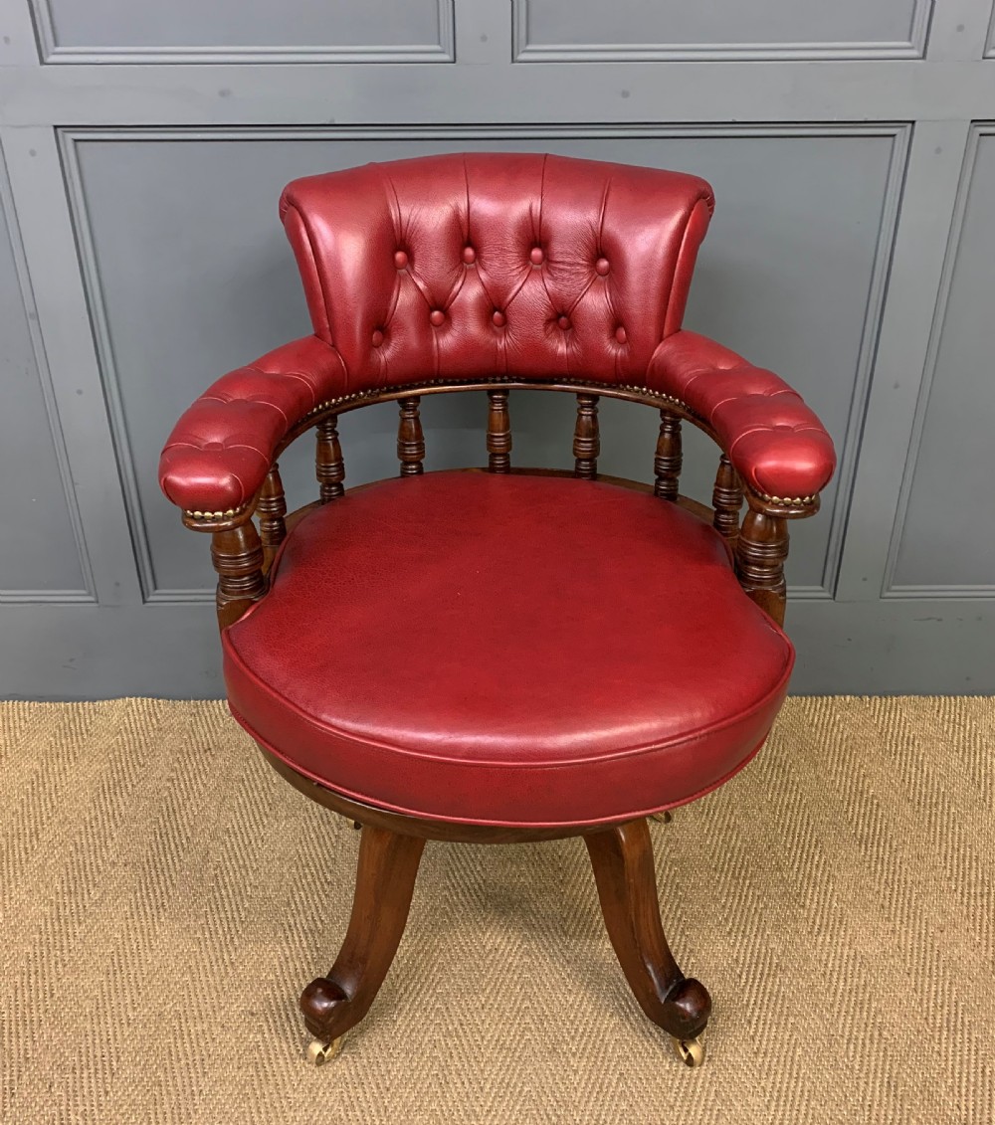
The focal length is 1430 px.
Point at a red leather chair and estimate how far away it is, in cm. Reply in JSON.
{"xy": [497, 559], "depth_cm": 131.9}
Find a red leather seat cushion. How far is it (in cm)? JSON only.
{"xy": [506, 653], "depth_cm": 119.6}
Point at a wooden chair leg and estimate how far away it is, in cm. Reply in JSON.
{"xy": [645, 935], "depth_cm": 133.8}
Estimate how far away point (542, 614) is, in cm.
124.1
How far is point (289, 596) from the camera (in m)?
1.276
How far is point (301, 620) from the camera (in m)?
1.245
